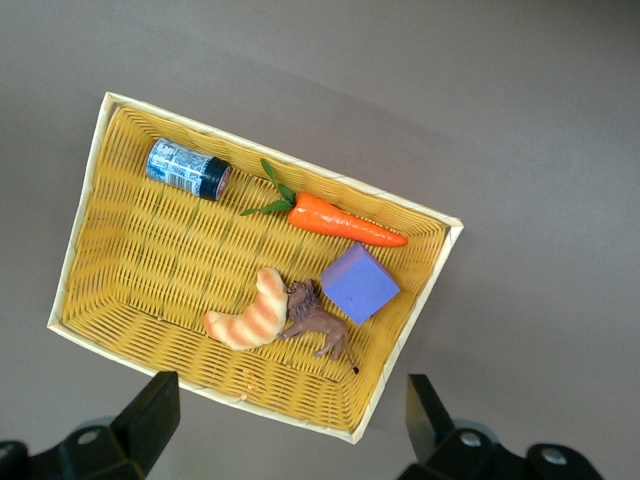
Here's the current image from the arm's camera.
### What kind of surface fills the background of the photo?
A plain grey surface

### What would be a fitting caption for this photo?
A yellow wicker basket holds a toy carrot, a croissant, a brown animal figurine, a purple block and a small cylindrical container.

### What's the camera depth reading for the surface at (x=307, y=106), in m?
Roughly 0.449 metres from the viewpoint.

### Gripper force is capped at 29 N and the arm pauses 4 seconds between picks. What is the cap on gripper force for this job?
The gripper force is capped at 29 N.

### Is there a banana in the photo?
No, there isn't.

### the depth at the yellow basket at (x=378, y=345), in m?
0.467 metres, roughly.

